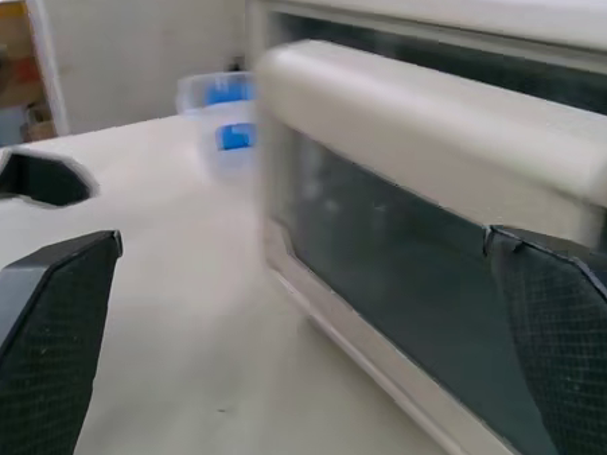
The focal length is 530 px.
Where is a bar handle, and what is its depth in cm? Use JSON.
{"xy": [463, 133], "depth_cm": 14.3}
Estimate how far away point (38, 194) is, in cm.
31.1
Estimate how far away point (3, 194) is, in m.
0.308
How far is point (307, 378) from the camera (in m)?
0.295
